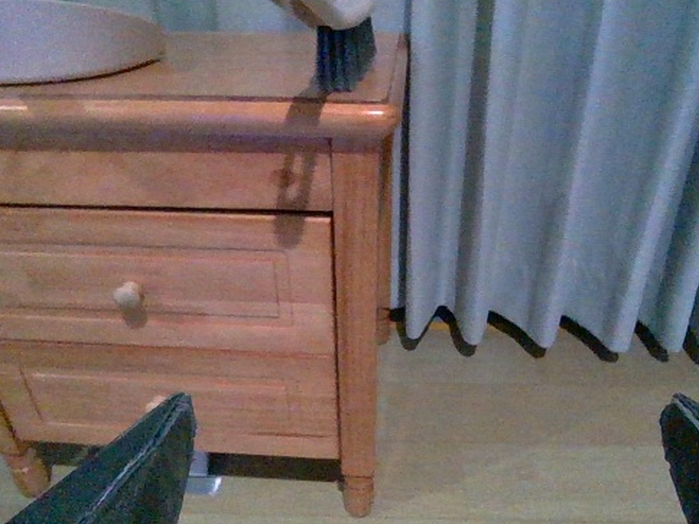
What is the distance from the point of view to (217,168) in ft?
1.574

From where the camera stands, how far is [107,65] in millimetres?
529

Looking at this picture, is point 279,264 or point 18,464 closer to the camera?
point 279,264

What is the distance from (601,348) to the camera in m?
1.017

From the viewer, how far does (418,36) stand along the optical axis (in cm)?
73.5

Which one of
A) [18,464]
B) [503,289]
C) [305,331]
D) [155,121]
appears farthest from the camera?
[503,289]

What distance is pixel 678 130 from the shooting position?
740mm

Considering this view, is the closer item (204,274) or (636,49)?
(204,274)

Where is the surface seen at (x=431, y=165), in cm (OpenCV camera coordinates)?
(11.4, -13.4, 80.1)

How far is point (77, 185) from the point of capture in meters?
0.500

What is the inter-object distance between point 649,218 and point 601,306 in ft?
0.597

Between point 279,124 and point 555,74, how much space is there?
494mm

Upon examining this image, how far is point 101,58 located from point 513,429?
0.718 meters

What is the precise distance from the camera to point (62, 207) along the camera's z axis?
1.710 ft

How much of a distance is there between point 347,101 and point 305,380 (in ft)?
0.925

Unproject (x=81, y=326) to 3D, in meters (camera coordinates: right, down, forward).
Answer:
(-0.261, 0.064, 0.570)

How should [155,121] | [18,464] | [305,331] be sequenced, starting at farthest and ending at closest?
[18,464] → [305,331] → [155,121]

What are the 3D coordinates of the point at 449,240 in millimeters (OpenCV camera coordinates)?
(155, -33, 883)

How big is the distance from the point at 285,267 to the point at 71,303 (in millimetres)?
212

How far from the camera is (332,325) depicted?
54.7cm

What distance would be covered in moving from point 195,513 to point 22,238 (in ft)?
1.254

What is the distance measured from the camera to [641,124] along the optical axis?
76.8 centimetres

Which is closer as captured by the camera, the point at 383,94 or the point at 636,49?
the point at 383,94
